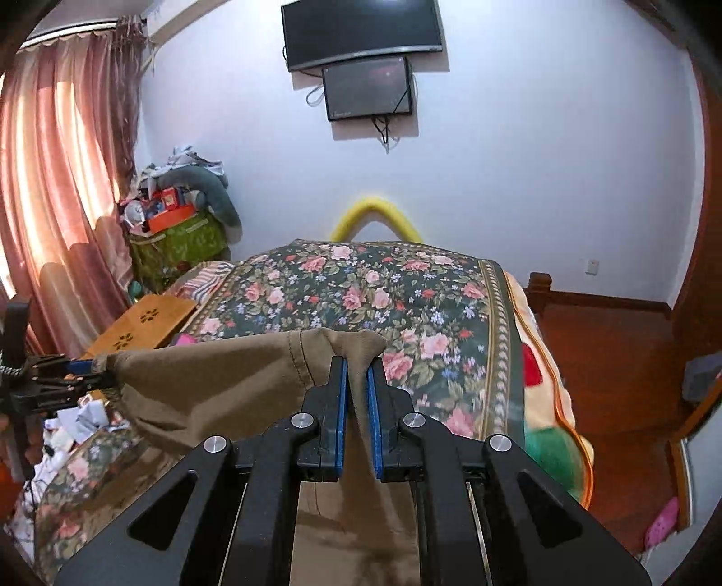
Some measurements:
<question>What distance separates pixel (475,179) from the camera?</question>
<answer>112.4 centimeters</answer>
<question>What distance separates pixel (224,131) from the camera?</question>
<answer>130.3 centimeters</answer>
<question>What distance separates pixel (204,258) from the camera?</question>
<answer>149.5 centimeters</answer>
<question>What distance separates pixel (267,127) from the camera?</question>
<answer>124.2 centimeters</answer>
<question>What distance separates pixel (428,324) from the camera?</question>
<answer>48.9 centimeters</answer>
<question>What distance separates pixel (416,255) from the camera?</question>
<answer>66.7 centimeters</answer>
